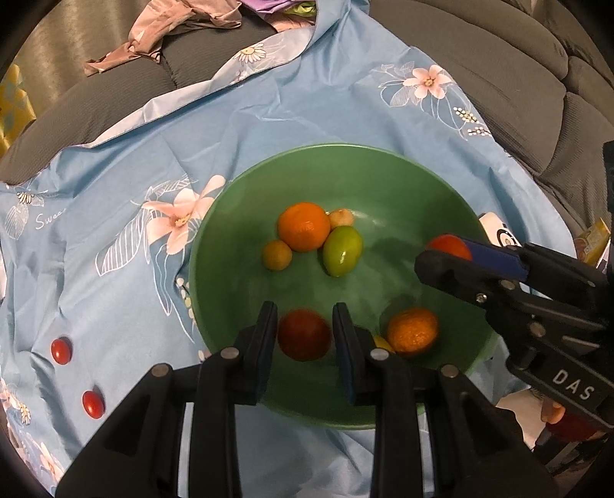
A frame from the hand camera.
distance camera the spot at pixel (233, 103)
approximately 37.1cm

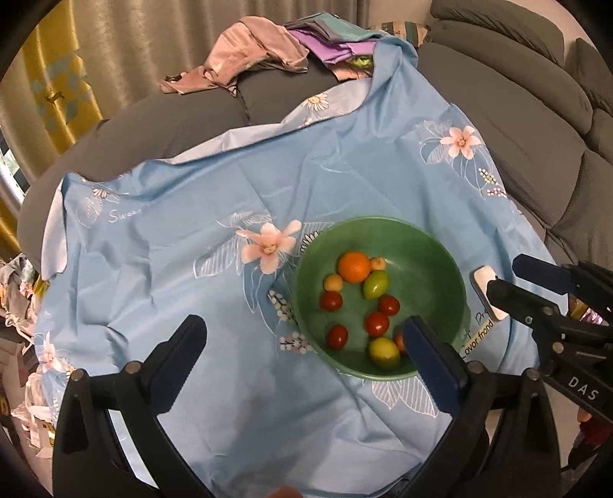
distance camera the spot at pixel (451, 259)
approximately 25.6cm

